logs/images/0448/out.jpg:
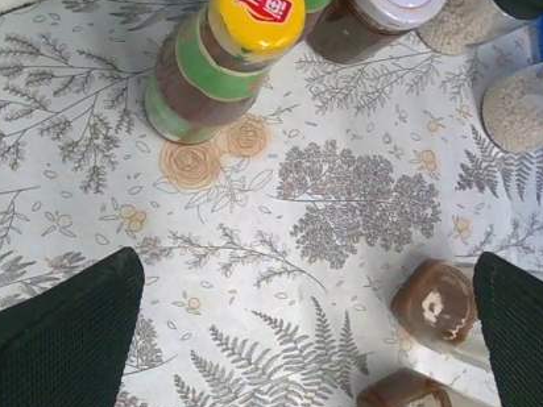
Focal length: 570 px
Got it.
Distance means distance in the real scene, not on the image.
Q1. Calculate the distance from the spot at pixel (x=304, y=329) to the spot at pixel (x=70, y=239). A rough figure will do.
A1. 16 centimetres.

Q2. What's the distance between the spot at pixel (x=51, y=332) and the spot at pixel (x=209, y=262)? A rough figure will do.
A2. 28 centimetres.

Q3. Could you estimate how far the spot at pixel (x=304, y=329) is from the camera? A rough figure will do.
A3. 39 centimetres.

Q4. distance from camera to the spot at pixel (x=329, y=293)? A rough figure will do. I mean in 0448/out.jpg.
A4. 40 centimetres.

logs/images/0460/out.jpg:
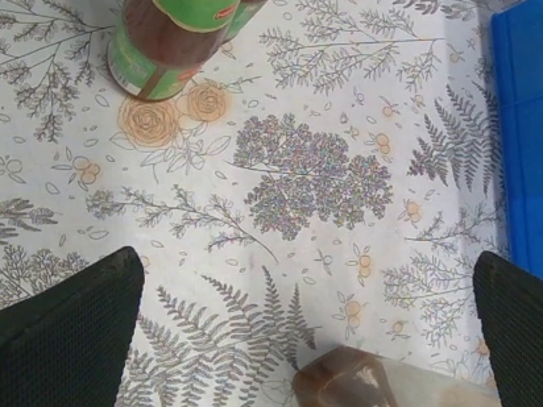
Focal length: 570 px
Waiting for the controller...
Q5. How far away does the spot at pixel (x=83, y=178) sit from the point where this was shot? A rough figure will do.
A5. 36 centimetres.

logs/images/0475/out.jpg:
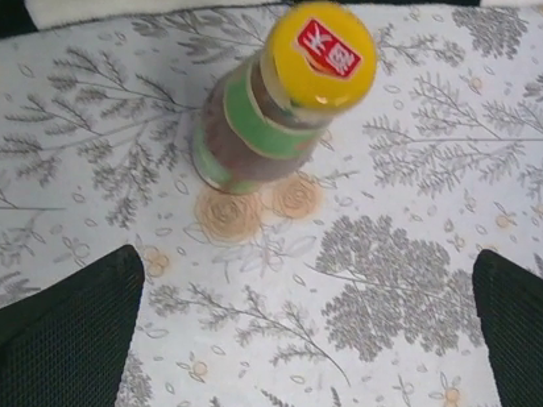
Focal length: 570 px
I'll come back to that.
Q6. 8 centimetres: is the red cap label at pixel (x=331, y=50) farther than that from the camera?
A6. Yes.

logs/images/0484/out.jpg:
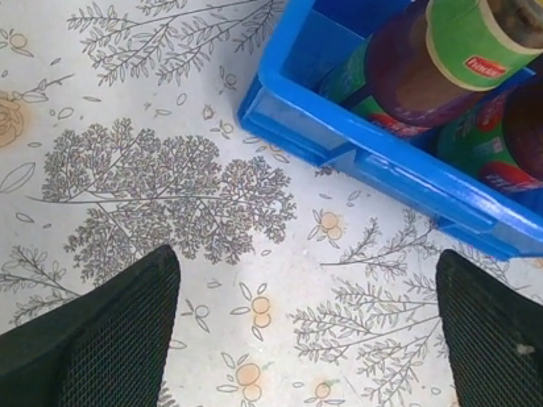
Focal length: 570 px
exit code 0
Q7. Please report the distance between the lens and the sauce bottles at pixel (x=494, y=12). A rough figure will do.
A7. 18 centimetres.

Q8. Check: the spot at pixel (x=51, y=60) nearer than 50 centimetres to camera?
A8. Yes.

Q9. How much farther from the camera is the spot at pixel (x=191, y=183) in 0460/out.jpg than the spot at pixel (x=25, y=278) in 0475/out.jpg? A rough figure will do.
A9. 7 centimetres.

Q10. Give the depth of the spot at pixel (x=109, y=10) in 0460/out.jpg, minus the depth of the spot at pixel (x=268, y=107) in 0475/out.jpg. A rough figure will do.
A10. 19 centimetres.

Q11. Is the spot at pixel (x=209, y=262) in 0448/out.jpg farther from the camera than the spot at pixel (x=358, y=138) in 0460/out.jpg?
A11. No.

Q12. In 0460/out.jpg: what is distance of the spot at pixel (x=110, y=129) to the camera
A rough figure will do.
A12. 37 centimetres.

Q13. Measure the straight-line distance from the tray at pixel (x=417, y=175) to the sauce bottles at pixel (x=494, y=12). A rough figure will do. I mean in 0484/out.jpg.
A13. 8 centimetres.

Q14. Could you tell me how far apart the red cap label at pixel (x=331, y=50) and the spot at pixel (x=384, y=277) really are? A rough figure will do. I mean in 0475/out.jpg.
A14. 23 centimetres.

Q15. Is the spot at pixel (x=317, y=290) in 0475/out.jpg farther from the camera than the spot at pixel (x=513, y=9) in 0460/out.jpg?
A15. No.

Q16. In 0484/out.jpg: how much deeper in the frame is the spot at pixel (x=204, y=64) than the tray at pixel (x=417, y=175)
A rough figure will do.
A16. 8 centimetres.

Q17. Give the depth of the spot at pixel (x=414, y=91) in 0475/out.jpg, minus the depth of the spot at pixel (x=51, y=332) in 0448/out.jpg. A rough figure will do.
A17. 27 centimetres.

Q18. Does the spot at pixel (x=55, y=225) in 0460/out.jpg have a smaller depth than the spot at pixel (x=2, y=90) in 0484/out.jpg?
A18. No.

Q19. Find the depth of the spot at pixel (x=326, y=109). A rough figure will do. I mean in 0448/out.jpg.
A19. 40 centimetres.

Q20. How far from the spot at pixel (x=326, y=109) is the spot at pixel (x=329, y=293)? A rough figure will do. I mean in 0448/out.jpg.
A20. 13 centimetres.

